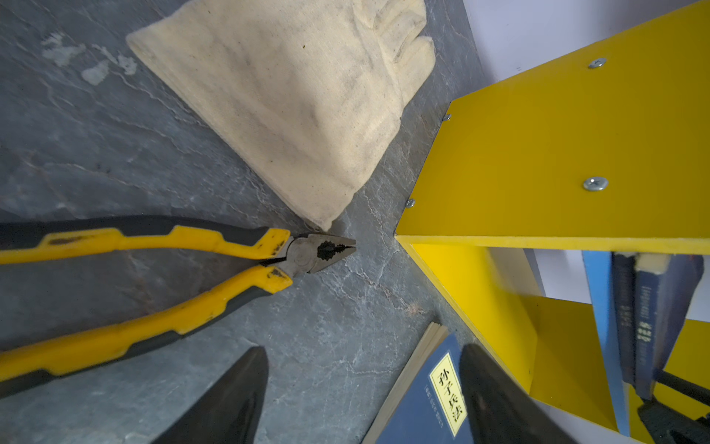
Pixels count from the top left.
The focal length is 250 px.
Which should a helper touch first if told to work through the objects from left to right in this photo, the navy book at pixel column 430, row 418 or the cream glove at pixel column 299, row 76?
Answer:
the cream glove
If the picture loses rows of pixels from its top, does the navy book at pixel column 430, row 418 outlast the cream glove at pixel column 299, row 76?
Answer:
yes
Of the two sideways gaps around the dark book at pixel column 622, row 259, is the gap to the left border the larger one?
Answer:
yes
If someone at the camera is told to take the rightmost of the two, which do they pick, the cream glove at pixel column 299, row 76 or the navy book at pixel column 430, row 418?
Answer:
the navy book
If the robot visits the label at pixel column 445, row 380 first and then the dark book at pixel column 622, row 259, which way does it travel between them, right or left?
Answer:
right
